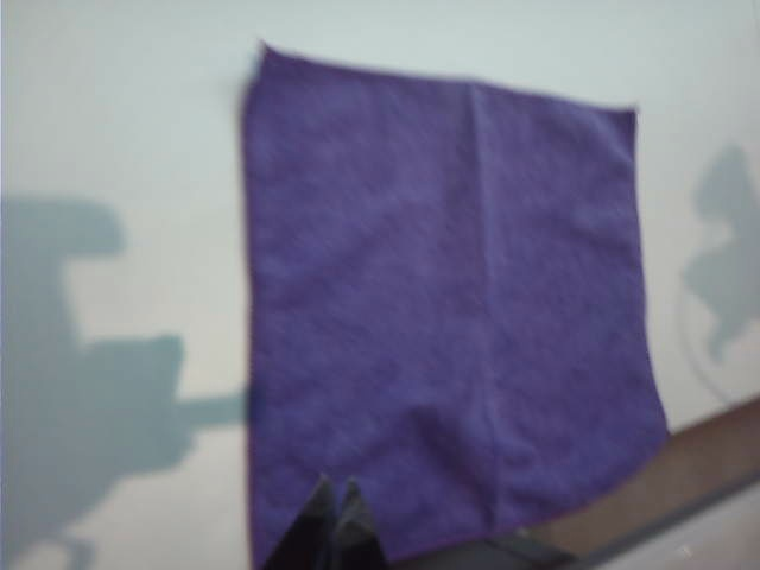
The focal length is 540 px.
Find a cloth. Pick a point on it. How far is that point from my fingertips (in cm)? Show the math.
Where the fingertips would meet: at (337, 502), depth: about 9.5 cm
Cloth: at (451, 298), depth: about 34.1 cm
Forward = object depth - fingertip depth = 34.1 - 9.5 = 24.6 cm
Right of the fingertips: about 4.8 cm
Down from the fingertips: about -3.0 cm
Distance = sqrt(forward^2 + right^2 + down^2) = sqrt(24.6^2 + 4.8^2 + (-3.0)^2) = 25.2 cm
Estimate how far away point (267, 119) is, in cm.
30.2
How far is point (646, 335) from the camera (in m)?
0.412
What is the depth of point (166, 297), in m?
0.274
